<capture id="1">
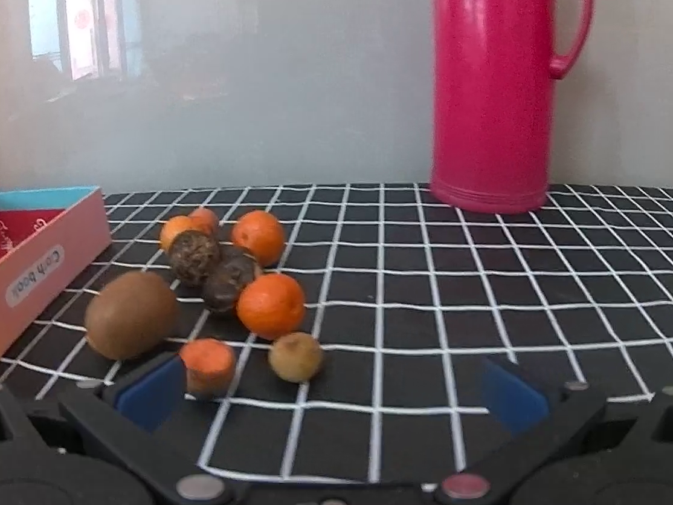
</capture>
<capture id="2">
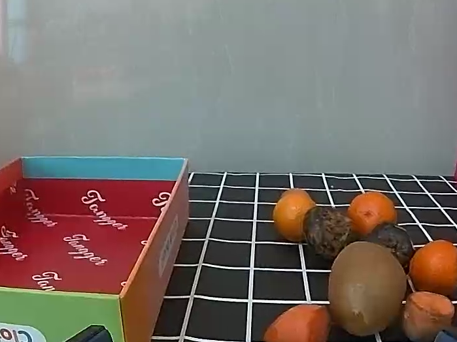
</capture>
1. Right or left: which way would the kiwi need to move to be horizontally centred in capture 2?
left
